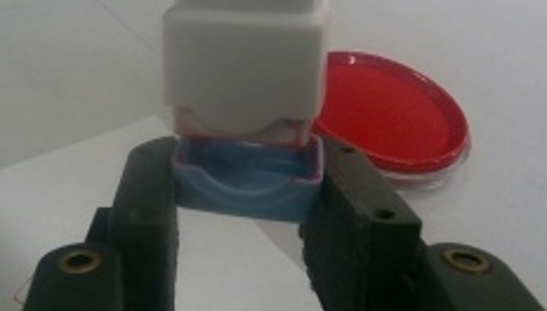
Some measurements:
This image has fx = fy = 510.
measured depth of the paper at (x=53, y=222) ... 158 mm
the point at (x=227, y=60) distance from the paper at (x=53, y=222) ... 112 mm
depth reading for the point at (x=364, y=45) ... 288 mm
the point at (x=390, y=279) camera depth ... 75 mm
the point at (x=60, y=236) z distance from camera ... 155 mm
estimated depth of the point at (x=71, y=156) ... 180 mm
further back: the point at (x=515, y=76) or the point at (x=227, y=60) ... the point at (x=515, y=76)
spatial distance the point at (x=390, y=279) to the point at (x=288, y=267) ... 97 mm
